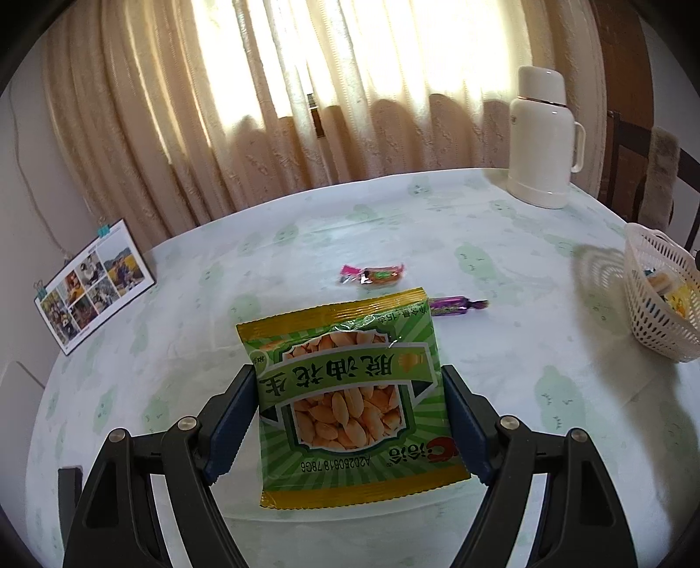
What's nearer the camera in this picture, pixel 465,460 or pixel 253,172?
Answer: pixel 465,460
Depth of pixel 157,441 from the viewer (centimeters)? Roughly is fine.
Answer: 6
If I'm looking through this camera, how far away is pixel 357,458 (centimeters)? Roughly is fine.
Answer: 9
What distance separates pixel 465,460 from pixel 157,441 (centimeters)? Roughly is fine.
Answer: 10
How much farther than pixel 353,492 is pixel 347,257 from the camera (centimeters)? Roughly is fine.
Answer: 25
Any idea how far pixel 347,257 is from pixel 357,458 (centimeters)? Roughly is fine.
Answer: 27
